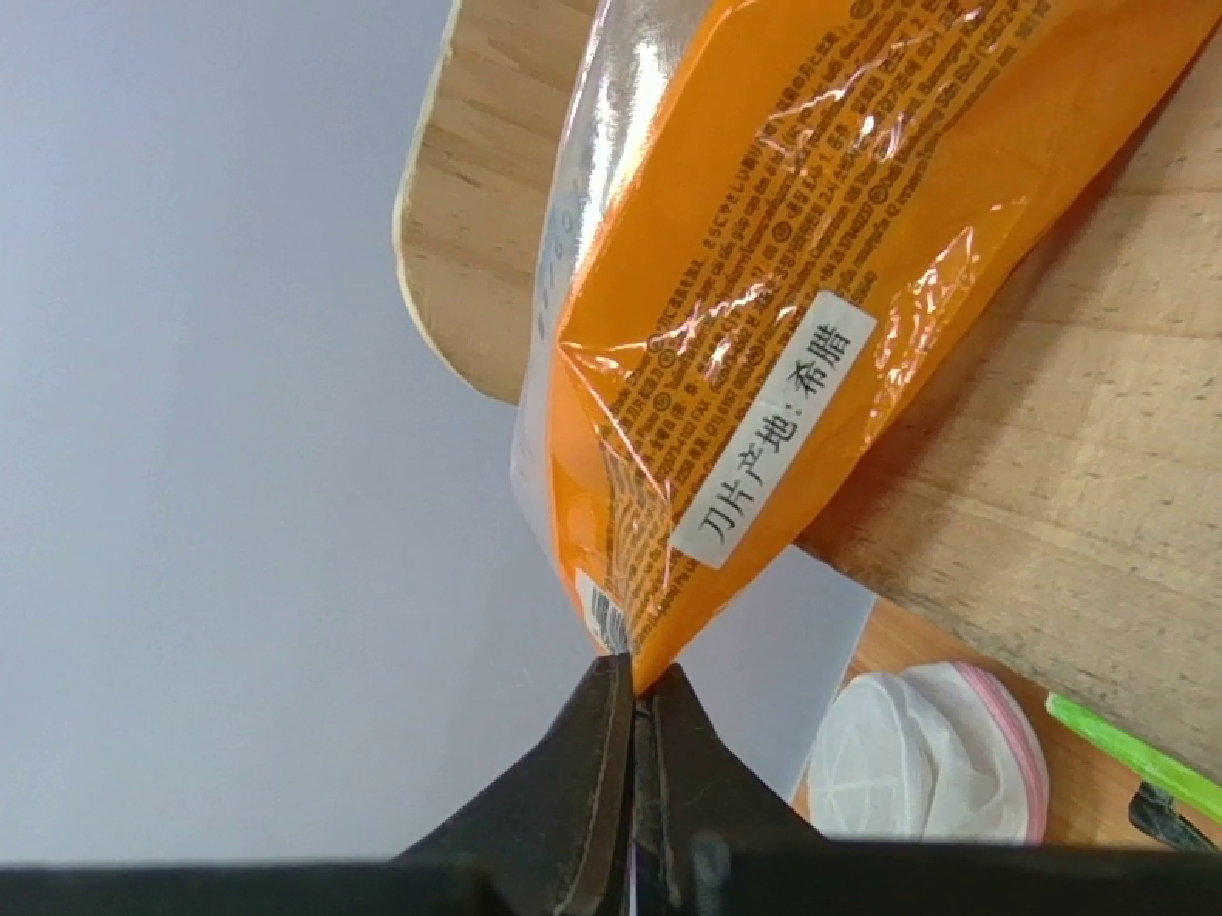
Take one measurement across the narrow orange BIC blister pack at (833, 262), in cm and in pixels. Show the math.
Physical size: about 4.0 cm
Endpoints: (657, 116), (944, 353)
Size in pixels = sqrt((944 - 657)^2 + (353 - 116)^2) = 372 px
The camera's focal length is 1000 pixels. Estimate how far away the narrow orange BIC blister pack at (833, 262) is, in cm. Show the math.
Distance from the camera = focal length * physical size / size in pixels = 1000 * 4.0 / 372 = 10.8 cm
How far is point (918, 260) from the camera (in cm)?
10.6
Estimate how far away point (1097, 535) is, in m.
0.095
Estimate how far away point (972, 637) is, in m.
0.107
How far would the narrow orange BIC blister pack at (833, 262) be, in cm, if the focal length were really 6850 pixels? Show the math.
Distance from the camera = focal length * physical size / size in pixels = 6850 * 4.0 / 372 = 73.7 cm
